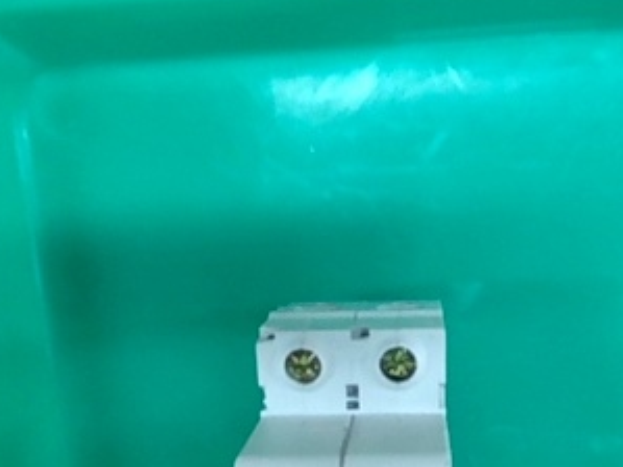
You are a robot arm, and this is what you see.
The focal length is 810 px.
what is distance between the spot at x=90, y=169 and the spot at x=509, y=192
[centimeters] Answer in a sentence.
distance from the spot at x=90, y=169 to the spot at x=509, y=192 is roughly 10.4 cm
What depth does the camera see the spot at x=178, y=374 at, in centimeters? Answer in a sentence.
The spot at x=178, y=374 is at a depth of 21.1 cm.
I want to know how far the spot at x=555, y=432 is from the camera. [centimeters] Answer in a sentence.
The camera sees the spot at x=555, y=432 at a depth of 20.8 cm.
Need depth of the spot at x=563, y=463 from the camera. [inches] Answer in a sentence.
Relative to the camera, the spot at x=563, y=463 sits at a depth of 8.2 in.
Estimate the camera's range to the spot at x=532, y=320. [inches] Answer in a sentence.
Along the camera's viewing axis, the spot at x=532, y=320 is 8.1 in out.
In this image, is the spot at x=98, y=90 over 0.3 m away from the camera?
No.
